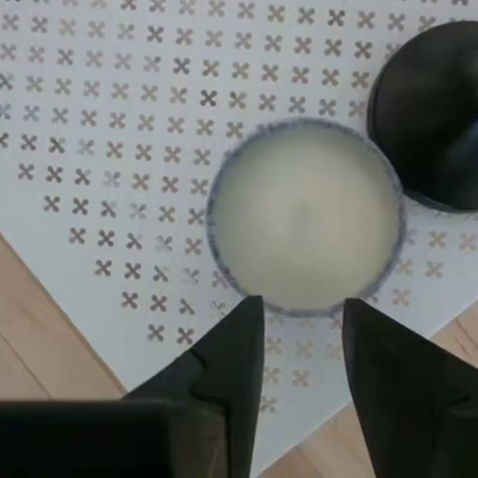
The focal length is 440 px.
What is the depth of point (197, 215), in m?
0.16
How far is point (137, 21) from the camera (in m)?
0.16
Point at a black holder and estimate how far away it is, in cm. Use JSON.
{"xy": [465, 114], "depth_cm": 13.6}
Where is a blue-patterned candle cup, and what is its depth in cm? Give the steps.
Location: (306, 203)
Opposite edges: (306, 118), (306, 316)
Size in pixels = 316 − 118 = 198 px
Real size ≈ 6.0 cm
Distance = focal length × real size ÷ size in pixels = 440 × 6.0 ÷ 198 = 13.3 cm
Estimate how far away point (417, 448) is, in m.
0.06
